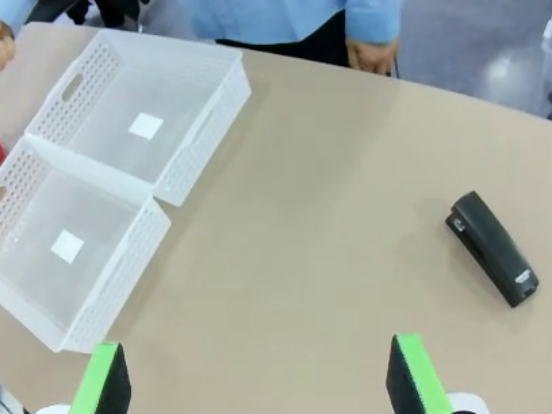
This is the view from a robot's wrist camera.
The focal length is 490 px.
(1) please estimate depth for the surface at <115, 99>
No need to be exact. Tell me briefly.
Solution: Depth: 75 cm.
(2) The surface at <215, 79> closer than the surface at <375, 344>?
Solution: No
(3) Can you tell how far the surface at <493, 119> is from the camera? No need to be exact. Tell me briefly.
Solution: Estimated at 54 cm.
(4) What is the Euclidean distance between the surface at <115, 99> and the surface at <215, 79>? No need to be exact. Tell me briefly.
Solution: Just about 19 cm.
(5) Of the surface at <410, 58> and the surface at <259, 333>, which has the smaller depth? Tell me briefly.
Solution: Closer: the surface at <259, 333>
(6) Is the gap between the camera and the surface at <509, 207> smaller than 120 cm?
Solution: Yes
